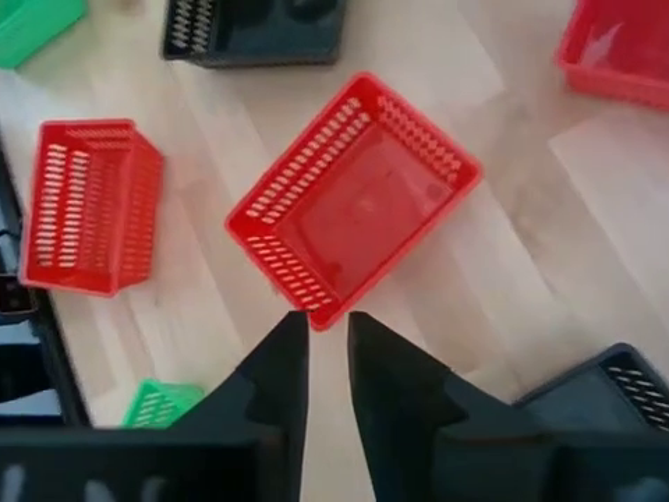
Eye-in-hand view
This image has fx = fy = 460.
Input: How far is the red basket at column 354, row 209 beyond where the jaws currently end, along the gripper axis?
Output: about 26.0 cm
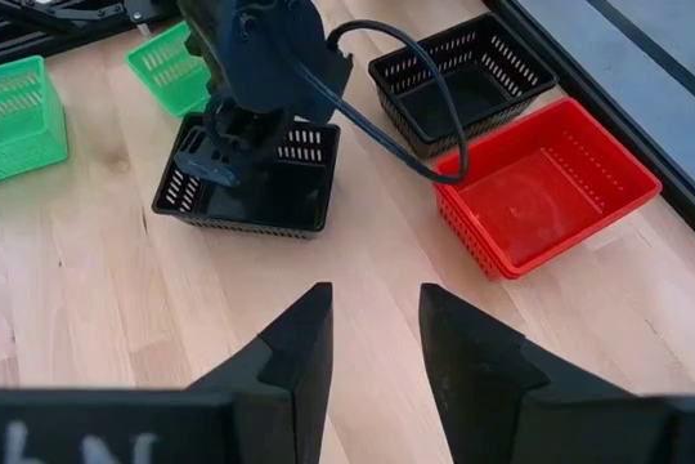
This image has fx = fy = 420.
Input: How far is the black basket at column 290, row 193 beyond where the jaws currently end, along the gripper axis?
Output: about 31.8 cm
